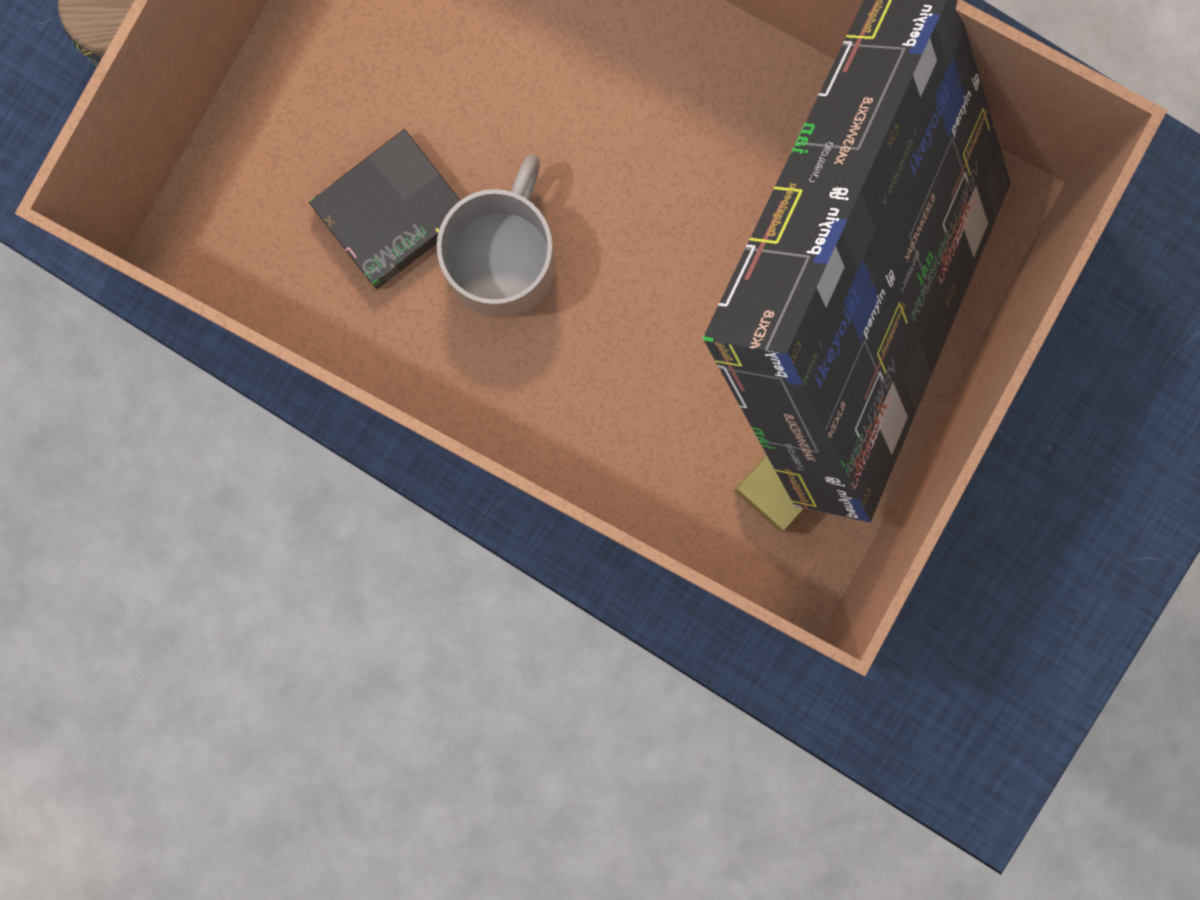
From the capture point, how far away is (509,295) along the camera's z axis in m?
1.350

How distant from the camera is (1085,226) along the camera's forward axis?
116.3 centimetres

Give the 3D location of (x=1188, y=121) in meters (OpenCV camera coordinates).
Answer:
(0.715, -0.399, 2.222)

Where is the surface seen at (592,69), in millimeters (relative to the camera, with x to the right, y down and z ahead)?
(-6, -283, 1362)

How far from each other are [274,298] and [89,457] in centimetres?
93.7

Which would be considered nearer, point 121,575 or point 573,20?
point 573,20

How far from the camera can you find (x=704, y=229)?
135.6 cm

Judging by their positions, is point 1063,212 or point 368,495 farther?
point 368,495

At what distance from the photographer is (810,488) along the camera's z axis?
116.7 cm

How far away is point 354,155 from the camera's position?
1360 millimetres

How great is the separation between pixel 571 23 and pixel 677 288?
0.214 meters

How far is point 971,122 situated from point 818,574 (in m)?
0.348

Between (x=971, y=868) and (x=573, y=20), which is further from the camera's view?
(x=971, y=868)

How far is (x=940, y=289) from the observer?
120.5 cm

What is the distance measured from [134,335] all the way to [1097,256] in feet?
4.148

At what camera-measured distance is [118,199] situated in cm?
128.1

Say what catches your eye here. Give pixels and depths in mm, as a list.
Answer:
- mug [498,248]: 1352 mm

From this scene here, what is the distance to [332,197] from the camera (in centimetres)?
132.9
